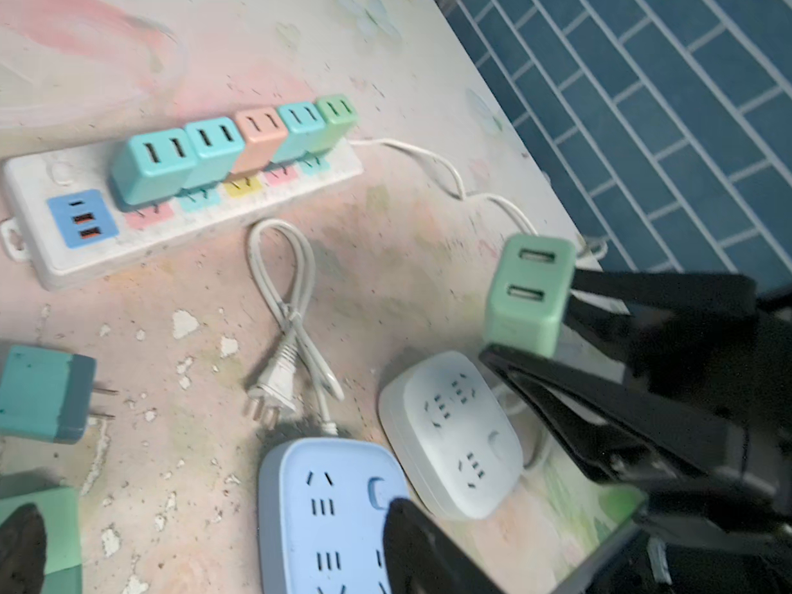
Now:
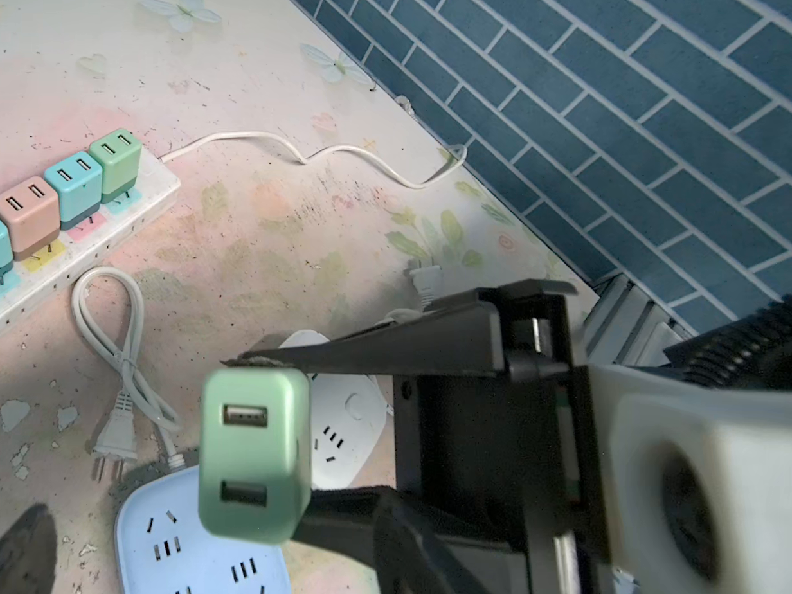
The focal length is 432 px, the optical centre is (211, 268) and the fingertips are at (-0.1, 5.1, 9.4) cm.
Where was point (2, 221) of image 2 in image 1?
[241, 136]
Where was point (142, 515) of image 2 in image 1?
[302, 466]
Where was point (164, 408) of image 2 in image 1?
[325, 373]
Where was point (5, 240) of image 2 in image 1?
[237, 155]
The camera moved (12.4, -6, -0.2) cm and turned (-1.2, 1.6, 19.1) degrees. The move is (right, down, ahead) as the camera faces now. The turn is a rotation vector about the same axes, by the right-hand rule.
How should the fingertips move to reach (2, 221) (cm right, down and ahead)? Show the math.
In image 1: (241, 136)
Lens distortion: small
Without the rotation = (241, 136) rotated by (1.2, -1.6, -19.1) degrees = (183, 126)
Disparity in x = 183 - 2 = 181 px
Pixels from centre = 183 - 211 = -28 px
Depth = (focal length * move right - pixels from centre * move ahead) / disparity = (432 * 12.4 - (-28) * (-0.2)) / 181 = (5356.8 - 5.6) / 181 = 5351.2 / 181 = 29.6 cm
Right of the camera = (x - centre x) * depth / focal length = (2 - 211) * 29.6 / 432 = -14.3 cm
Down from the camera = (y - centre y) * depth / focal length = (221 - 268) * 29.6 / 432 = -3.2 cm
From the fingertips = (right, down, depth) - fingertips = (-14.3, -3.2, 29.6) - (-0.1, 5.1, 9.4) = (-14.2, -8.3, 20.2) cm
Between the fingers? no
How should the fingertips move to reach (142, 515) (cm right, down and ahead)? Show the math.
In image 1: (302, 466)
Lens distortion: small
Without the rotation = (302, 466) rotated by (1.2, -1.6, -19.1) degrees = (346, 416)
Disparity in x = 346 - 142 = 204 px
Pixels from centre = 346 - 211 = 135 px
Depth = (focal length * move right - pixels from centre * move ahead) / disparity = (432 * 12.4 - 135 * (-0.2)) / 204 = (5356.8 - (-27)) / 204 = 5383.8 / 204 = 26.4 cm
Right of the camera ~ -4.2 cm
Down from the camera ~ 14.0 cm
From the fingertips = (right, down, depth) - fingertips = (-4.2, 14.0, 26.4) - (-0.1, 5.1, 9.4) = (-4.1, 8.9, 17.0) cm
Between the fingers? no
